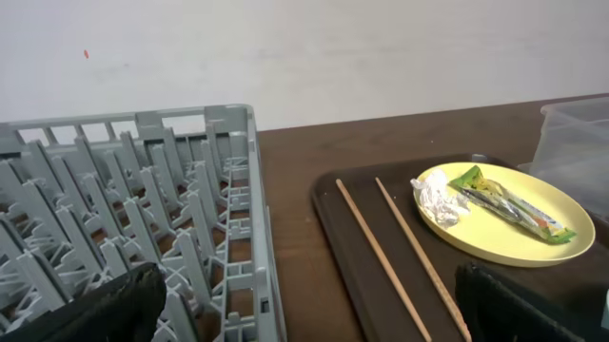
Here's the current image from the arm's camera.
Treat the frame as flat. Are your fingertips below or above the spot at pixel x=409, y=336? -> The fingertips appear above the spot at pixel x=409, y=336 in the frame.
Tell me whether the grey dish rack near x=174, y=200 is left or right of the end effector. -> To center on the grey dish rack near x=174, y=200, the arm must translate left.
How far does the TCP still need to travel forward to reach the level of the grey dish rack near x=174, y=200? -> Measured along the approach axis, the fingertips are short of the grey dish rack near x=174, y=200 by 0.266 meters.
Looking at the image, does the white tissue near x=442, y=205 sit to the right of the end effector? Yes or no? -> Yes.
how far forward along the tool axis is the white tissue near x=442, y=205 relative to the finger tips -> Along where the gripper points, the separation between its tips and the white tissue near x=442, y=205 is 0.254 meters.
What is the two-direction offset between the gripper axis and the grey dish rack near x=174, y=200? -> To center the grey dish rack near x=174, y=200 on the tool axis, the gripper moves 0.169 meters to the left and 0.134 meters down.
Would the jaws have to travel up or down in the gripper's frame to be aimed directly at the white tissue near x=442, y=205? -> To aim directly at the white tissue near x=442, y=205, the end effector must shift, in its own frame, down.
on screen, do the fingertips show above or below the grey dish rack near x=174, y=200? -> The fingertips appear below the grey dish rack near x=174, y=200 in the image.
